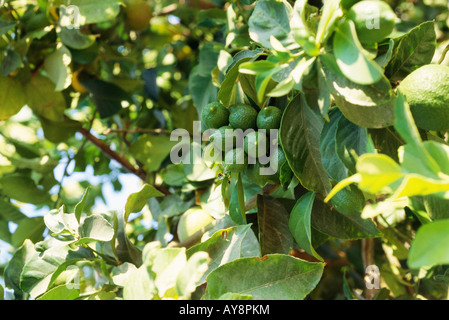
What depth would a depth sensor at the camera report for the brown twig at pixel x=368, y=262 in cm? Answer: Around 107.0 centimetres
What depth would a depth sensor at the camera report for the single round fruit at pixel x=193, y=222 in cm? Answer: Around 89.9 centimetres
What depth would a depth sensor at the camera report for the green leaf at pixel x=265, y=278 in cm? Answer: Around 66.1 centimetres
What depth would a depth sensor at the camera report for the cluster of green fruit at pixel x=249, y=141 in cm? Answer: Around 71.6 centimetres
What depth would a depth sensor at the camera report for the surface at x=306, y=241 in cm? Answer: Around 72.3 centimetres
